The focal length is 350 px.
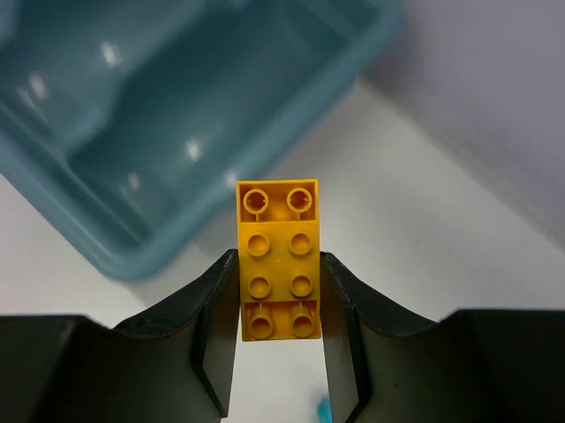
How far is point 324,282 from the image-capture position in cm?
12.3

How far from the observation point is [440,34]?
28.8cm

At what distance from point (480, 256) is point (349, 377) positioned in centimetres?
28.8

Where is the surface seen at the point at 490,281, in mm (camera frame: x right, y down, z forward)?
(189, 64, 308)

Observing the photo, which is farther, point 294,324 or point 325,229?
point 325,229

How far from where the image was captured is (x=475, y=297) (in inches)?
12.00

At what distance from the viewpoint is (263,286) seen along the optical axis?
0.131 m

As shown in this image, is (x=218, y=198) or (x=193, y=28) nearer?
(x=218, y=198)

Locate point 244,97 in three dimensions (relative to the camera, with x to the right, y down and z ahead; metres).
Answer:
(-0.032, -0.103, 0.317)

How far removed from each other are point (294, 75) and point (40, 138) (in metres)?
0.220

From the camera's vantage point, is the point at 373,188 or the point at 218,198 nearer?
the point at 218,198

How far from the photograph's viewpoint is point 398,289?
0.303m

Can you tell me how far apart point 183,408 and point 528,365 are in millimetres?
63

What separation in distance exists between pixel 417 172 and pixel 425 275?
95 mm

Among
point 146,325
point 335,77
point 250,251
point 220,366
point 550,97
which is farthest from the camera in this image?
point 550,97

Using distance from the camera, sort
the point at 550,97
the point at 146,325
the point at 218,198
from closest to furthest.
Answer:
1. the point at 146,325
2. the point at 218,198
3. the point at 550,97

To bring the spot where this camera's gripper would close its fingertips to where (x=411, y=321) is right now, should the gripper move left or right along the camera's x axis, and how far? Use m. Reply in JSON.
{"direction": "right", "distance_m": 0.028}

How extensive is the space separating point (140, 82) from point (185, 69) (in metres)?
0.044

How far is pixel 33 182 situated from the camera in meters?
0.213

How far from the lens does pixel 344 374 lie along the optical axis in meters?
0.084

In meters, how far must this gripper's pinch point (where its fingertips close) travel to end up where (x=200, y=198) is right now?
0.088

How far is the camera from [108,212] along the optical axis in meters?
0.250

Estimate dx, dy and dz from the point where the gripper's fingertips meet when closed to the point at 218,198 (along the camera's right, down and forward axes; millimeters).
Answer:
(-38, -28, 68)

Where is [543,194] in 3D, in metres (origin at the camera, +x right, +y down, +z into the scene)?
(0.251, -0.015, 0.327)

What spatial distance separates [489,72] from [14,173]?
13.97 inches

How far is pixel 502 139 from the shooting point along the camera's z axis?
32.2 cm

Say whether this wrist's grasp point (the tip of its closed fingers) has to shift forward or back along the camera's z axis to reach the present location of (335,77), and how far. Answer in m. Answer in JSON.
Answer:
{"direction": "forward", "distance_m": 0.088}
